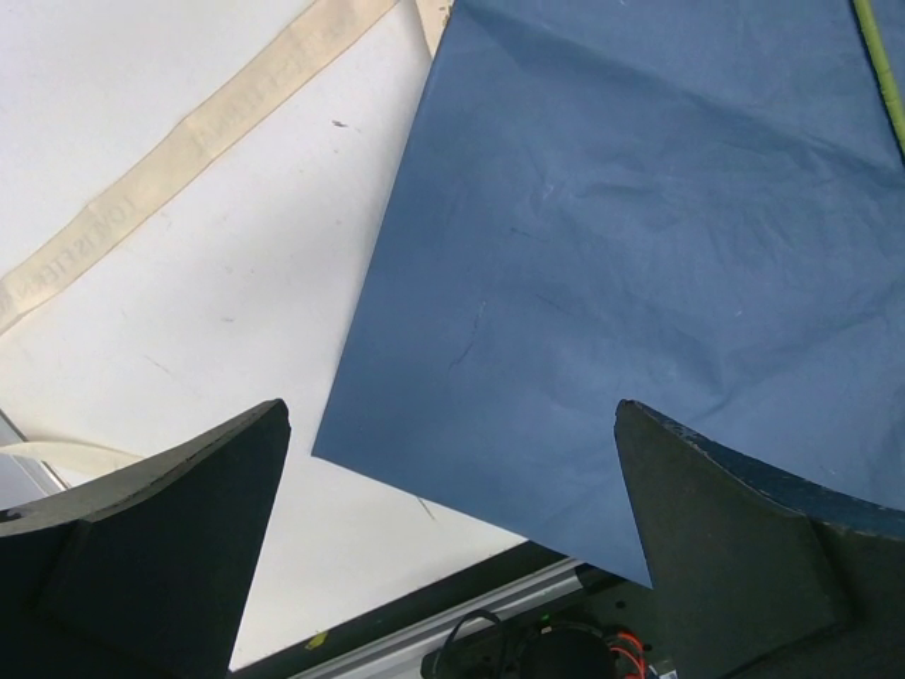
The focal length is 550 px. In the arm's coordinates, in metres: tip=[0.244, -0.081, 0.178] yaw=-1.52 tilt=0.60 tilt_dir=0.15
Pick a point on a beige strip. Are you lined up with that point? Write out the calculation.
Beige strip: at (328, 27)
Spot straight below the gripper: (481, 305)
Error right in the image ≈ -0.075 m
Error up in the image ≈ 0.137 m
Image right, in the arm's axes = (cos(yaw), sin(yaw)) = (cos(-1.52), sin(-1.52)) = (0.051, -0.999)
Image up, in the arm's axes = (-sin(yaw), cos(yaw)) = (0.999, 0.051)
Move = error right × image right + error up × image up = -0.075 × (0.051, -0.999) + 0.137 × (0.999, 0.051) = (0.133, 0.082) m
Target = tip + move = (0.244, -0.081) + (0.133, 0.082) = (0.377, 0.001) m
Distance to move = √(0.133² + 0.082²) = 0.156 m
Lined up (within 0.02 m)? 0.156 ≥ 0.02, so no
